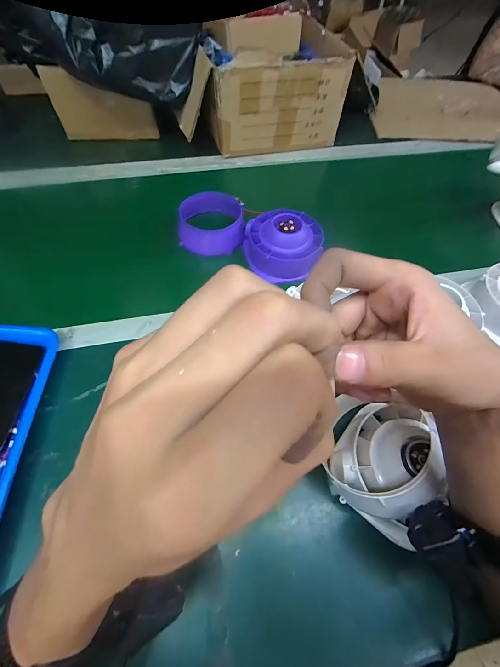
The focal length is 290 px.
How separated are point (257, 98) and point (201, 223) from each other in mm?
311

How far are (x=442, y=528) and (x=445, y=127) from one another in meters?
1.041

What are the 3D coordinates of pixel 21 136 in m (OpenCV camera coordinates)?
(-0.532, -0.459, 0.684)

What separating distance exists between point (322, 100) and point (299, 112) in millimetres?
54

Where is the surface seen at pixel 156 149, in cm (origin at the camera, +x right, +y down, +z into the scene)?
(-23.7, -46.6, 74.3)

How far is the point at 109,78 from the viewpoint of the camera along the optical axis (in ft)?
1.778

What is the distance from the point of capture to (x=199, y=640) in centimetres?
27.6

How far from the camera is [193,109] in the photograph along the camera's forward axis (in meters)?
0.606

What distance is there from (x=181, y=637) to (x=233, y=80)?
830mm

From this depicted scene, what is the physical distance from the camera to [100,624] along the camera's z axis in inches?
7.22

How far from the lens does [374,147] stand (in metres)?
0.737

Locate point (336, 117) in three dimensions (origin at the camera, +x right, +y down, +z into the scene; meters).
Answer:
(0.201, -0.501, 0.682)

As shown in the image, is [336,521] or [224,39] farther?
[224,39]

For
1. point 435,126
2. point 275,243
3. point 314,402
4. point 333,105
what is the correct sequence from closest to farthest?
point 314,402
point 275,243
point 333,105
point 435,126

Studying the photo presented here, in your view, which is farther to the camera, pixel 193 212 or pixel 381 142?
pixel 381 142

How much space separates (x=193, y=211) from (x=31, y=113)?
54.4 centimetres

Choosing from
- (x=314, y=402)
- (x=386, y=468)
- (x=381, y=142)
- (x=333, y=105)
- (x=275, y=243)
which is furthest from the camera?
(x=381, y=142)

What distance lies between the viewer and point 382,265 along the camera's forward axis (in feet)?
0.493

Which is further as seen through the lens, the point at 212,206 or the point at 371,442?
the point at 212,206

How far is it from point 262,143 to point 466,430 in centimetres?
71.2

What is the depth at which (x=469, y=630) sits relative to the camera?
258mm

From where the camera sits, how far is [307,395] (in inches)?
2.78

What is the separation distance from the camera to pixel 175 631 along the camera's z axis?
28.0 centimetres
